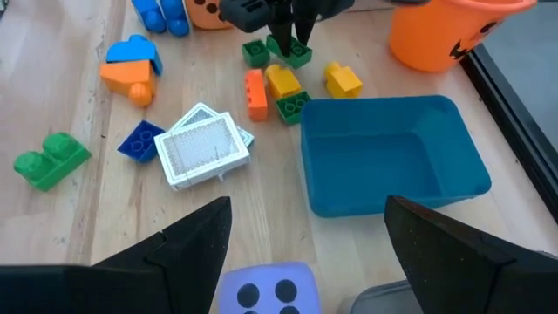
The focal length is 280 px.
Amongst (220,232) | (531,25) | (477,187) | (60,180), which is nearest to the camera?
(220,232)

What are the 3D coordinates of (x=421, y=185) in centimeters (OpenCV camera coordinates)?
(17.6, 3.3, 34.8)

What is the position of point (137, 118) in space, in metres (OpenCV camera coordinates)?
(-0.188, -0.054, 0.369)

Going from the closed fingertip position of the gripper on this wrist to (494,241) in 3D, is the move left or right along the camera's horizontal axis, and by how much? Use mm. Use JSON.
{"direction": "right", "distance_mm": 42}

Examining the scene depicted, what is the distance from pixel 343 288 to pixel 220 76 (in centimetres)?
32.1

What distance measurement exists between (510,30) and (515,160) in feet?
6.906

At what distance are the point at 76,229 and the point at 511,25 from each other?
257.0 centimetres

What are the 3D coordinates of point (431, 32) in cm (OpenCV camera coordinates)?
(19.8, -16.5, 36.5)

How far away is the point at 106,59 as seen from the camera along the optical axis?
372 mm

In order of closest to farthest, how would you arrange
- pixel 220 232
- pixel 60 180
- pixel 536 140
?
pixel 220 232 → pixel 60 180 → pixel 536 140

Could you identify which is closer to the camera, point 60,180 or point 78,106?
point 60,180

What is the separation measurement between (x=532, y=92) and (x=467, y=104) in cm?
169.3

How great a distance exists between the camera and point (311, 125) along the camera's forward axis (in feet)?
1.145

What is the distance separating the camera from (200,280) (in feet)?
0.249

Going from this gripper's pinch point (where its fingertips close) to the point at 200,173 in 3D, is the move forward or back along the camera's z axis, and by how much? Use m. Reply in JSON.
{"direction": "forward", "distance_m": 0.190}

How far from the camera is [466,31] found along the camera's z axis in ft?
1.138

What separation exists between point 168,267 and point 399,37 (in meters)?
0.455

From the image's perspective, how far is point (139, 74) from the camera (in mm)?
365

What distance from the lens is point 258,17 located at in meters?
0.287

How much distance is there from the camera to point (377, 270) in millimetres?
299

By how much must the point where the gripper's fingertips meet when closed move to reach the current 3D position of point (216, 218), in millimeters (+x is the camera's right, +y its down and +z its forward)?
(-30, 0, -23)

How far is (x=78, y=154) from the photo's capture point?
326 millimetres

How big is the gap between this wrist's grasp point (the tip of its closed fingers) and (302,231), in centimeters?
21.4

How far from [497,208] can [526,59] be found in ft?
6.553

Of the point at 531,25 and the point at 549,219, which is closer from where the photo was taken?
the point at 549,219

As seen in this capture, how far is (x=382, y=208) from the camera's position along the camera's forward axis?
0.301 m
